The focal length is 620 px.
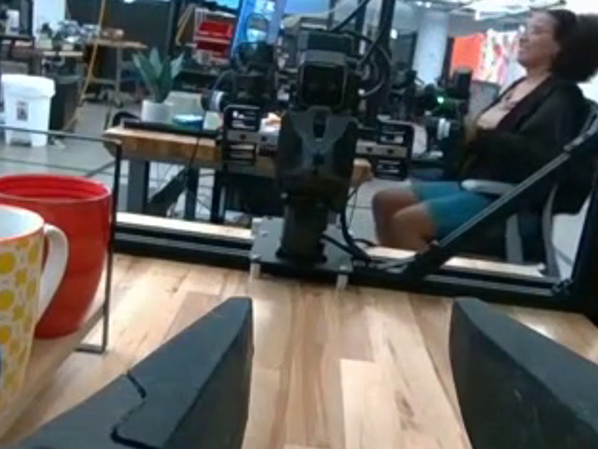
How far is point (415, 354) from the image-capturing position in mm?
602

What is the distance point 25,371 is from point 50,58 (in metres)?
5.288

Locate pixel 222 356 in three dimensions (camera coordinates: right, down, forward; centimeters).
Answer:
(-1.0, 1.7, 8.1)

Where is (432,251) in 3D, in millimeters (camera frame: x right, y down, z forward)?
(167, 33, 776)

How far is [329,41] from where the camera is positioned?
62.7 centimetres

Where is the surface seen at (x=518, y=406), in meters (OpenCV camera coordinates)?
(0.029, 0.024, 0.081)

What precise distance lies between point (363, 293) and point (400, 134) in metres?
0.211

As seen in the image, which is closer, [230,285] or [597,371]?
[597,371]

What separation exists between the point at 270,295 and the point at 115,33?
4982 mm

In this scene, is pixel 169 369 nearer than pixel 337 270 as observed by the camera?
Yes

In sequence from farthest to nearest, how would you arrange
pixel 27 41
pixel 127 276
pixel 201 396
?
1. pixel 27 41
2. pixel 127 276
3. pixel 201 396

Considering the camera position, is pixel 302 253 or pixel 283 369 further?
pixel 302 253

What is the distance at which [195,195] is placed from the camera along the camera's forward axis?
7.500ft

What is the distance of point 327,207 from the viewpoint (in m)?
0.747

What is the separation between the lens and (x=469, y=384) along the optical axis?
9.6cm

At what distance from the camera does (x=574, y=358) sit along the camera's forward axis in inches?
3.19

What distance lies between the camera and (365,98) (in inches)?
24.49

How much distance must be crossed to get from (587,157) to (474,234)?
160 millimetres

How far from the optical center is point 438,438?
1.529 ft

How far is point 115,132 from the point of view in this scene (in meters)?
1.781

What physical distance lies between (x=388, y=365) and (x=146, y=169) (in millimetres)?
1503

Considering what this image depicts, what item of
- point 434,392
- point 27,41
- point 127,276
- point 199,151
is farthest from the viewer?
point 27,41

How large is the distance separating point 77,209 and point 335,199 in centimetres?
37.0
